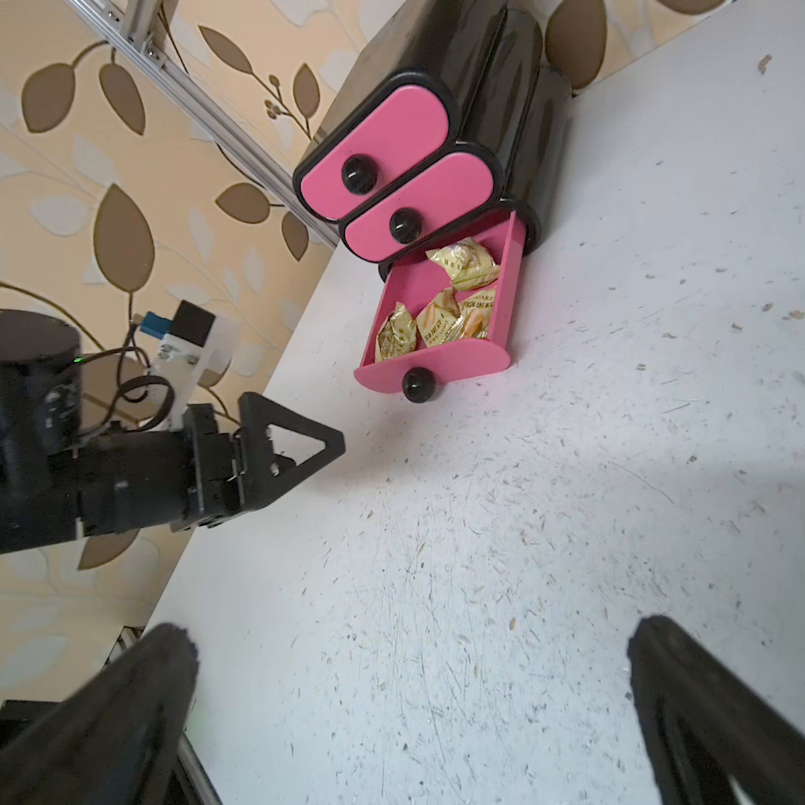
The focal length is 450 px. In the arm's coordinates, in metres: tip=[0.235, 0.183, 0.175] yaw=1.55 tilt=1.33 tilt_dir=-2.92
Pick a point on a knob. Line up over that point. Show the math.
Knob: at (358, 169)
Going straight down, the gripper lands at: (689, 756)
Offset right in the image ≈ -0.065 m
Offset up in the image ≈ 0.371 m
Image right, in the arm's axes = (cos(yaw), sin(yaw)) = (cos(1.55), sin(1.55)) = (0.021, 1.000)
Image up, in the arm's axes = (-sin(yaw), cos(yaw)) = (-1.000, 0.021)
Move = offset right × image right + offset up × image up = -0.065 × (0.021, 1.000) + 0.371 × (-1.000, 0.021) = (-0.372, -0.057) m
Target = tip + move = (0.235, 0.183) + (-0.372, -0.057) = (-0.137, 0.126) m
Distance to move = √((-0.372)² + (-0.057)²) = 0.376 m
Lined up before the move (within 0.02 m)? 0.376 ≥ 0.02, so no
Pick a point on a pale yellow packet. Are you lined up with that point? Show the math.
Pale yellow packet: at (398, 339)
Going straight down, the gripper lands at: (689, 756)
Offset right in the image ≈ -0.133 m
Offset up in the image ≈ 0.322 m
Image right, in the arm's axes = (cos(yaw), sin(yaw)) = (cos(1.55), sin(1.55)) = (0.021, 1.000)
Image up, in the arm's axes = (-sin(yaw), cos(yaw)) = (-1.000, 0.021)
Move = offset right × image right + offset up × image up = -0.133 × (0.021, 1.000) + 0.322 × (-1.000, 0.021) = (-0.325, -0.126) m
Target = tip + move = (0.235, 0.183) + (-0.325, -0.126) = (-0.090, 0.057) m
Distance to move = √((-0.325)² + (-0.126)²) = 0.349 m
Lined up (within 0.02 m)? 0.349 ≥ 0.02, so no
